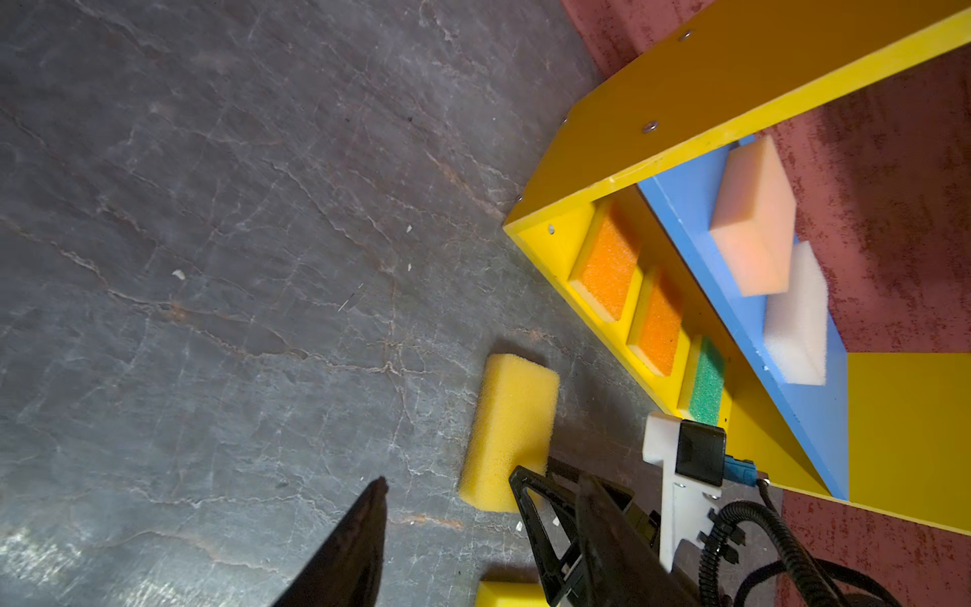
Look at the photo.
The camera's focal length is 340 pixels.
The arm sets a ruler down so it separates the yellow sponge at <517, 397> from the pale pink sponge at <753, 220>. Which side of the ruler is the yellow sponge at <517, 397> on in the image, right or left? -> left
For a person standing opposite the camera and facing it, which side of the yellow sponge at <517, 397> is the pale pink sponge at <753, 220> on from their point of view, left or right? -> left
